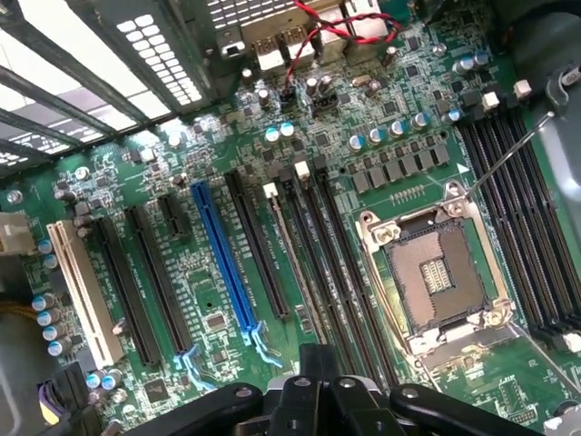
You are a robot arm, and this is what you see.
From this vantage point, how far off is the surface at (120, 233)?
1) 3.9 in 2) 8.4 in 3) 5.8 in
2) 8.4 in
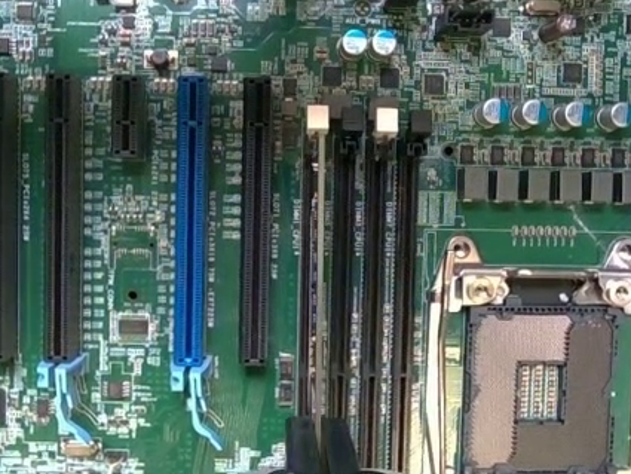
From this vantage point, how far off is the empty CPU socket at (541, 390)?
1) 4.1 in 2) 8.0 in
2) 8.0 in
